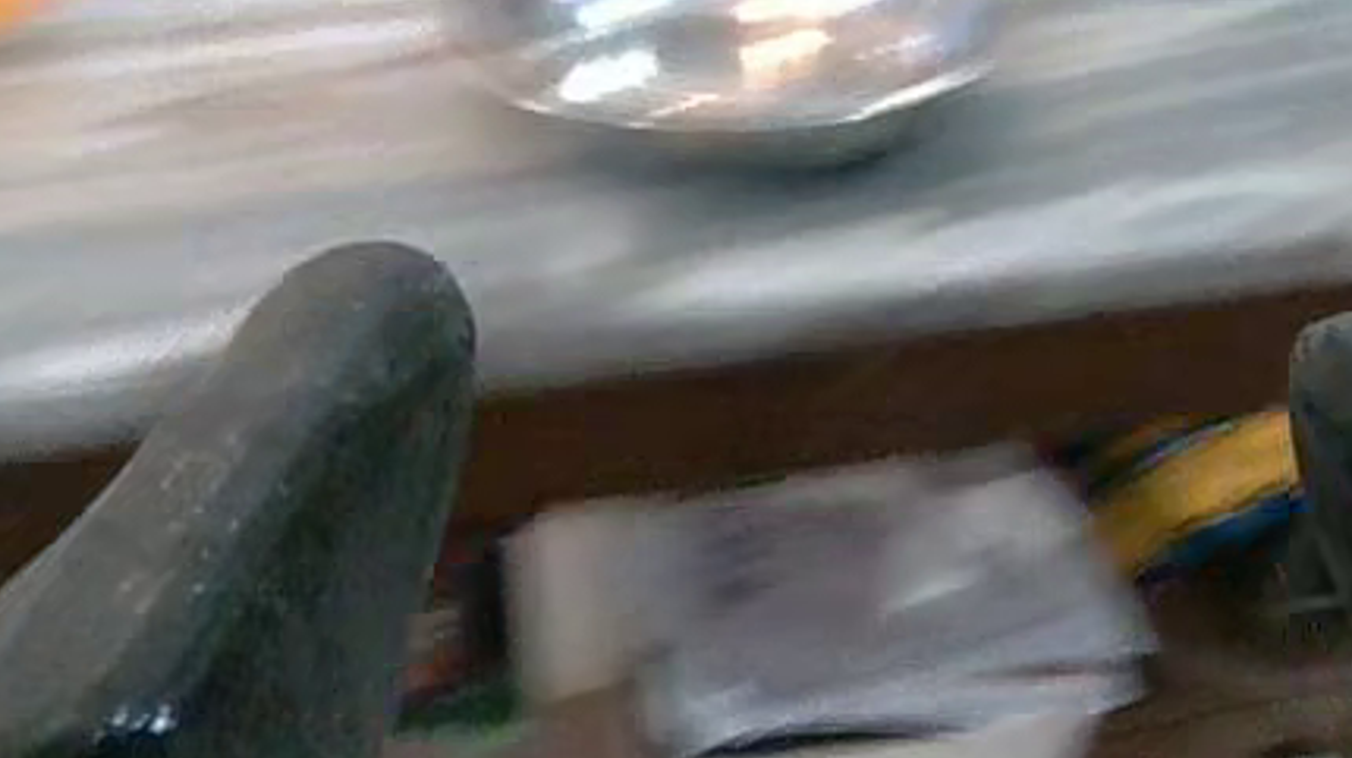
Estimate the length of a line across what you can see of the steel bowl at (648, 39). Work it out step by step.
Physical size ≈ 14.7 cm
Endpoints: (462, 34), (990, 50)
Size in the image = sqrt((990 - 462)^2 + (50 - 34)^2) = 528 px
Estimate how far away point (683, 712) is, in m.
0.759
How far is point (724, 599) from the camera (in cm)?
82.4
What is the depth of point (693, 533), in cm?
86.3
